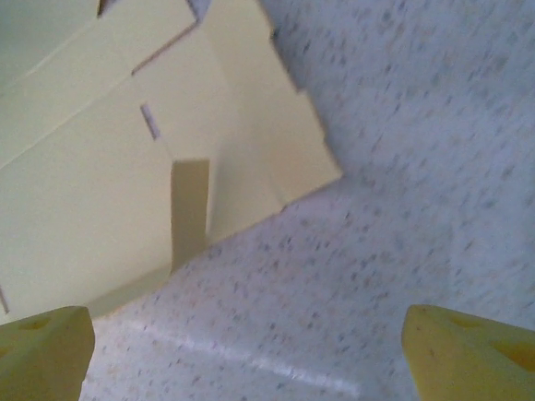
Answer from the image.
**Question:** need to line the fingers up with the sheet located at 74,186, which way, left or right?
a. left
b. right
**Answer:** a

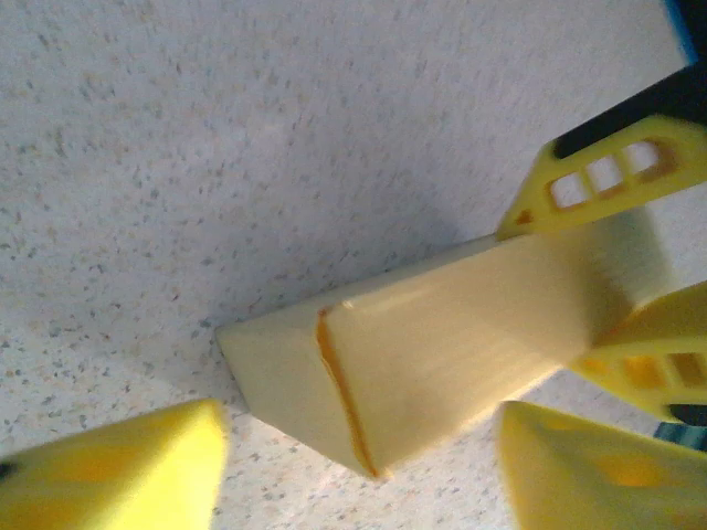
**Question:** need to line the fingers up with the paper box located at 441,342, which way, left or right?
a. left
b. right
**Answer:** b

